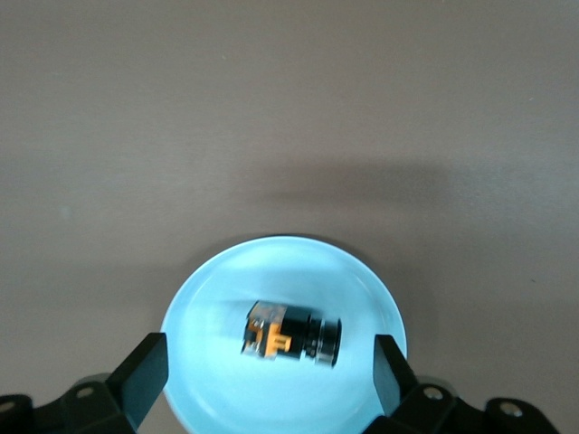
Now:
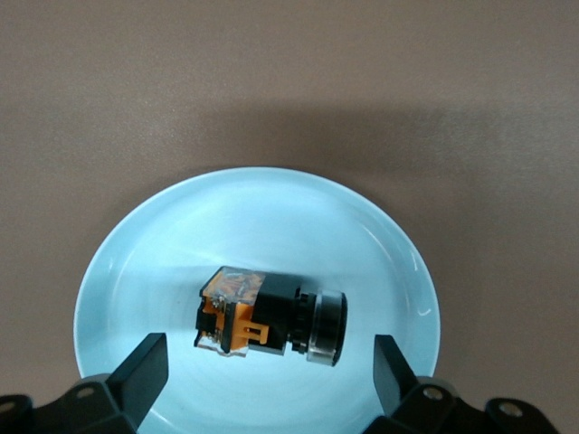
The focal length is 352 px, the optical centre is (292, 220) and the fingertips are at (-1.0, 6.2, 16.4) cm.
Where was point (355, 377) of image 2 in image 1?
[348, 381]
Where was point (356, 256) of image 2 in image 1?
[349, 294]
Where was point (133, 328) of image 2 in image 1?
[196, 341]
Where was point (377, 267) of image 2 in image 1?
[363, 302]
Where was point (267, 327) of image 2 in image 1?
[289, 339]
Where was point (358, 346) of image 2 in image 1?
[350, 358]
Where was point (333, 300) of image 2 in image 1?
[332, 323]
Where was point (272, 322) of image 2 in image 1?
[293, 336]
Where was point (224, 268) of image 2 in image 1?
[259, 301]
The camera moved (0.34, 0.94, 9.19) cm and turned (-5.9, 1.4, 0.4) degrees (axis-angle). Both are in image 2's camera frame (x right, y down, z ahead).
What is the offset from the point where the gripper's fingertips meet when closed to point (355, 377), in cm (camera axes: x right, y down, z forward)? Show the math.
In image 1: (348, 381)
Lens distortion: small
With the camera's turn undone = (348, 381) rotated by (5.9, -1.4, -0.4) degrees = (338, 338)
Disparity in y = 338 − 377 = -39 px
Pixels from centre = 338 − 220 = 118 px
Depth = (focal length × move down − pixels from centre × move ahead) ÷ disparity = (352 × 0.94 − 118 × 9.19) ÷ (-39) = (330.88 − 1084.42) ÷ (-39) = -753.54 ÷ (-39) = 19.3 cm
Right of the camera = (x − centre x) × depth ÷ focal length = (355 − 292) × 19.3 ÷ 352 = 3.5 cm
Down from the camera = (y − centre y) × depth ÷ focal length = (377 − 220) × 19.3 ÷ 352 = 8.6 cm
From the fingertips = (right, down, depth) − fingertips = (3.5, 8.6, 19.3) − (-1.0, 6.2, 16.4) = (4.5, 2.4, 2.9) cm
Is that point where the fingertips would close? no
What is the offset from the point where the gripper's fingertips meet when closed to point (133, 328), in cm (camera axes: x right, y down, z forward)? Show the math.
In image 1: (196, 341)
Lens distortion: small
With the camera's turn undone = (196, 341) rotated by (5.9, -1.4, -0.4) degrees = (190, 303)
Disparity in x = 190 − 133 = 57 px
Pixels from centre = 190 − 292 = -102 px
Depth = (focal length × move right − pixels from centre × move ahead) ÷ disparity = (352 × 0.34 − (-102) × 9.19) ÷ 57 = (119.68 − (-937.38)) ÷ 57 = 1057.06 ÷ 57 = 18.5 cm
Right of the camera = (x − centre x) × depth ÷ focal length = (133 − 292) × 18.5 ÷ 352 = -8.4 cm
Down from the camera = (y − centre y) × depth ÷ focal length = (328 − 220) × 18.5 ÷ 352 = 5.7 cm
From the fingertips = (right, down, depth) − fingertips = (-8.4, 5.7, 18.5) − (-1.0, 6.2, 16.4) = (-7.4, -0.5, 2.1) cm
Is that point where the fingertips would close? no
